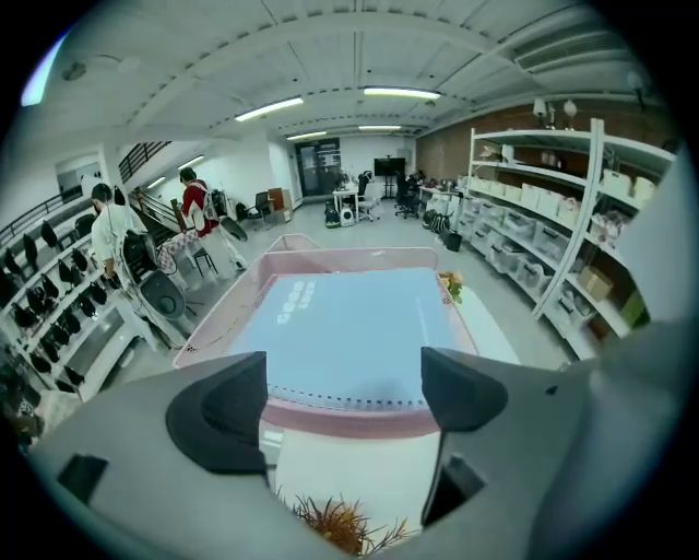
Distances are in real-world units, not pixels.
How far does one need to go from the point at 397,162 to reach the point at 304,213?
14.663ft

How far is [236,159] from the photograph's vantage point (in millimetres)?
3888

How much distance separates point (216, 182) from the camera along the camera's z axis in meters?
4.165

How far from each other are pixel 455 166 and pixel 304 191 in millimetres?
5799

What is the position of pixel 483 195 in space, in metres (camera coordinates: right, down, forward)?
(2.308, -1.393, 2.198)

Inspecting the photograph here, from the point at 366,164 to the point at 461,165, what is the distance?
3.953 m

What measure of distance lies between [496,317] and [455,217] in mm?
2379

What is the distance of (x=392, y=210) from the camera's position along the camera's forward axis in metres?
5.206

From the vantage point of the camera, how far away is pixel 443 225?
308.3 cm

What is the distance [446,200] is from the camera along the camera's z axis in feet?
11.118

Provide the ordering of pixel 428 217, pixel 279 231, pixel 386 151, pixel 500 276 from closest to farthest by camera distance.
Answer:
1. pixel 500 276
2. pixel 428 217
3. pixel 279 231
4. pixel 386 151

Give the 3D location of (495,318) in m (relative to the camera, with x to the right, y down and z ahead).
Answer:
(1.604, 0.461, 1.428)

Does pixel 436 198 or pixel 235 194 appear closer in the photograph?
pixel 436 198

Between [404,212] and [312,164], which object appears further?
[312,164]

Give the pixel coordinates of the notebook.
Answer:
(350, 329)

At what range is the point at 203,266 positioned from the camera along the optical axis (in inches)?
108.57

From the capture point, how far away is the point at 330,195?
6.805 metres

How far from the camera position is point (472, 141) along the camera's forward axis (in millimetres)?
1963
